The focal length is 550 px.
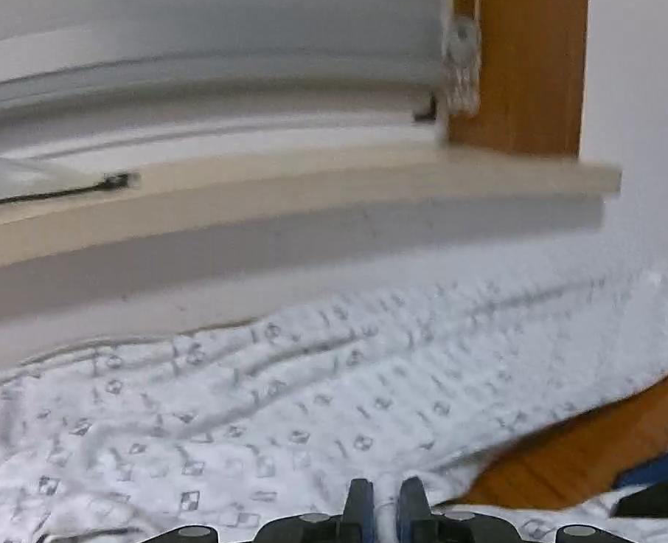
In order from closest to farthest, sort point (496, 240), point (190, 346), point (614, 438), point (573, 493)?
point (573, 493), point (614, 438), point (190, 346), point (496, 240)

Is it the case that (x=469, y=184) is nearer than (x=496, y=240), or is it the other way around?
(x=469, y=184)

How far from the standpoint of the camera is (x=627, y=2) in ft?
1.494

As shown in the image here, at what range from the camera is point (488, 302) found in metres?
0.412

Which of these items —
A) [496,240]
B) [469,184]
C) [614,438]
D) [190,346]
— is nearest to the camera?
[614,438]

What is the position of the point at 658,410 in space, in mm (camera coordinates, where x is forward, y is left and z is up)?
(277, -188, -76)

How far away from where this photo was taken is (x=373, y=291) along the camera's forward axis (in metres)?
0.416

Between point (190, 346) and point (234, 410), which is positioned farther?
point (190, 346)

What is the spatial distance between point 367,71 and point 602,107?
0.748 ft

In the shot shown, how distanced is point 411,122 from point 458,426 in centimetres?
32.6

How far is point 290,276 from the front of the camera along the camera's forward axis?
405 millimetres

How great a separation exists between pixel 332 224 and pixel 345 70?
0.458 ft

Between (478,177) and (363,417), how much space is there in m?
0.209

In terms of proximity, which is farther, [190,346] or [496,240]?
[496,240]

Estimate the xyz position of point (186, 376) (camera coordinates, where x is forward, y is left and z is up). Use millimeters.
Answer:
(307, 85, -58)

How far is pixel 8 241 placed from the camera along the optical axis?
278 millimetres

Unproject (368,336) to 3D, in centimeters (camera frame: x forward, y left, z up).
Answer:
(35.3, -2.2, -4.1)

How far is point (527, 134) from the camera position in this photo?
0.448 metres

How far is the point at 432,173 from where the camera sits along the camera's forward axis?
0.381 meters

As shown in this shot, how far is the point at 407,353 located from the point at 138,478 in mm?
181

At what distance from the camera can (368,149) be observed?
1.508 feet

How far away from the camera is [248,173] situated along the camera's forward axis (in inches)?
13.80

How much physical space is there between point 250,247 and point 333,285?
0.072m
